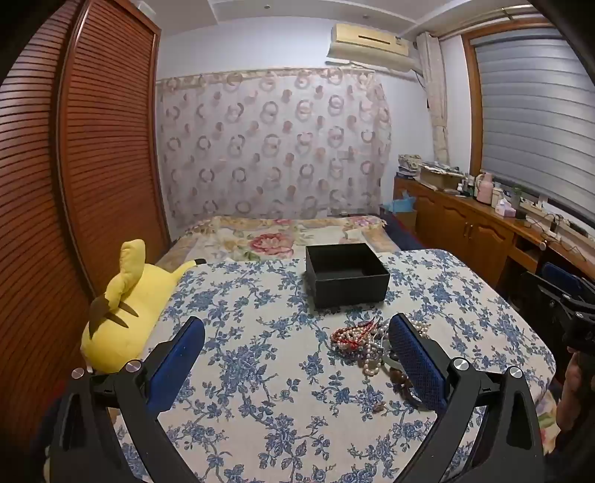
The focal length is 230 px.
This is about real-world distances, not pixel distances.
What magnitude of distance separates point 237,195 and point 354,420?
2186 mm

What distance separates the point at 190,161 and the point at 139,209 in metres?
1.205

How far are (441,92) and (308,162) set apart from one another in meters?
1.616

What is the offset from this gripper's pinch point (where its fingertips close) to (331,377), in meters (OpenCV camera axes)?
(0.042, 0.122, 0.124)

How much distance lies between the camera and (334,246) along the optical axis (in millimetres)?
466

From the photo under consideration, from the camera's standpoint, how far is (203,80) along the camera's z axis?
1582 millimetres

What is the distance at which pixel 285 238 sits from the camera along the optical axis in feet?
4.387

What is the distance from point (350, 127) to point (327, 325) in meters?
2.152

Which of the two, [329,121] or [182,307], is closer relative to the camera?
[182,307]

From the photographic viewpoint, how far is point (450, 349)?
0.876ft

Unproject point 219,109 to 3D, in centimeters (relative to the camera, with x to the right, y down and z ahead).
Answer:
(-72.9, -134.8, 174.7)

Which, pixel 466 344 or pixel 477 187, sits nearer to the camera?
pixel 466 344

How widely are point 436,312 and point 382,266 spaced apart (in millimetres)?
133

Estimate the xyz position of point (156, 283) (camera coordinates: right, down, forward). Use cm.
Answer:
(-42.0, 9.1, 58.5)

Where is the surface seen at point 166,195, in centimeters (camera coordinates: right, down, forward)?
(-135.2, -59.0, 202.7)

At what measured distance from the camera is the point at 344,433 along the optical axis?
18.3 cm

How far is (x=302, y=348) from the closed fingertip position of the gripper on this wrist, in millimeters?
197

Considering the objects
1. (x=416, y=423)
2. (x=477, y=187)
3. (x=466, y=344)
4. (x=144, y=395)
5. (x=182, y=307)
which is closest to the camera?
(x=144, y=395)

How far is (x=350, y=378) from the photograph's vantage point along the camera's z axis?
0.252 meters

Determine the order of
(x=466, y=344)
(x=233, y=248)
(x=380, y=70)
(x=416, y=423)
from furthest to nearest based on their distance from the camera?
(x=380, y=70)
(x=233, y=248)
(x=466, y=344)
(x=416, y=423)

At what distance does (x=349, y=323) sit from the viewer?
13.46 inches

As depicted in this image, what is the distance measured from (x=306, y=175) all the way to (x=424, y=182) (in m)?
1.133

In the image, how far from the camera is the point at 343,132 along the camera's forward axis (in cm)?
197.9

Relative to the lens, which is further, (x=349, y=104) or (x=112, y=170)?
(x=349, y=104)

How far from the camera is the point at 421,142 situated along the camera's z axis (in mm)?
2068

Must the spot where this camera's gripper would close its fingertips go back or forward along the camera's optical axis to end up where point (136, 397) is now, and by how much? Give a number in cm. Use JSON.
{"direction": "back", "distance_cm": 8.4}

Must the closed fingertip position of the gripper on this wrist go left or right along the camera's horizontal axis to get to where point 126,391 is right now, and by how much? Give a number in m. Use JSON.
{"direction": "left", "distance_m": 0.055}
